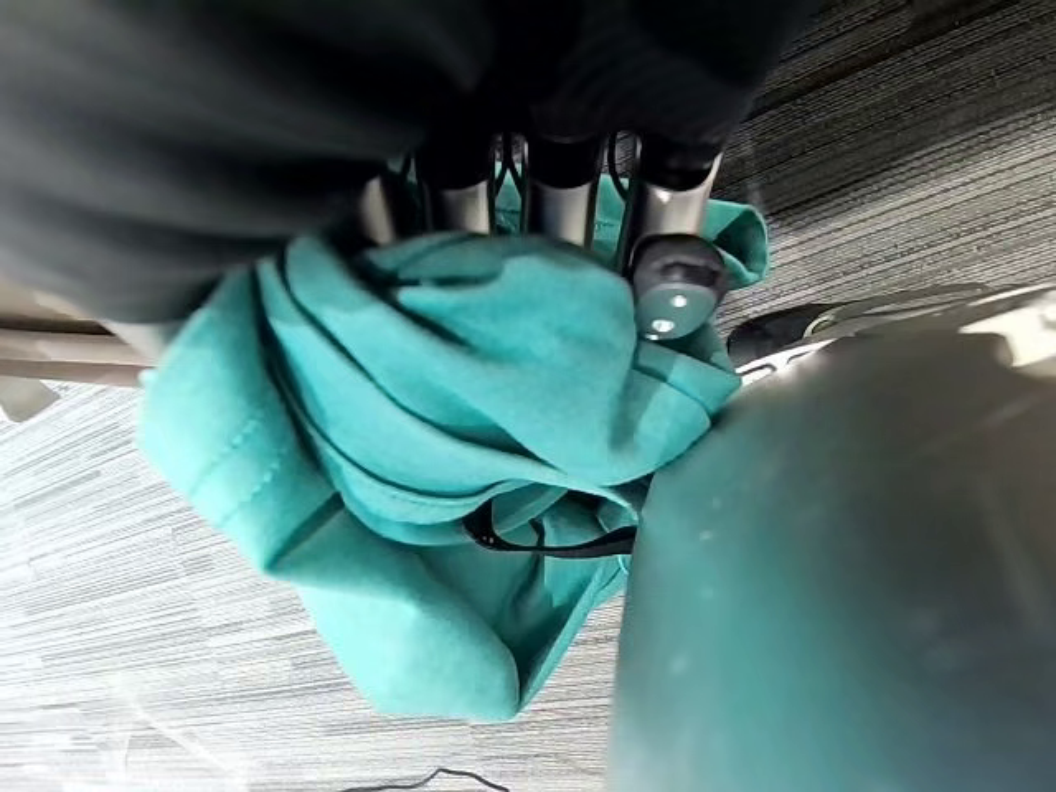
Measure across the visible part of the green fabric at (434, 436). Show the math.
Actual size ≈ 8.1 cm
Opposite edges: (280, 578), (614, 274)
Size in pixels = √((614 − 280)² + (578 − 274)²) = 452 px
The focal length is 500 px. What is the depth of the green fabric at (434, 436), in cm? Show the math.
Distance = focal length × actual size / size in pixels = 500 × 8.1 / 452 = 9.0 cm
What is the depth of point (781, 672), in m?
0.077
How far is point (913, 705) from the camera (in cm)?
6.4
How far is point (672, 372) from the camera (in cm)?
9.0
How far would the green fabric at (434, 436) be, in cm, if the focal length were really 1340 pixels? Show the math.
Distance = focal length × actual size / size in pixels = 1340 × 8.1 / 452 = 24.0 cm
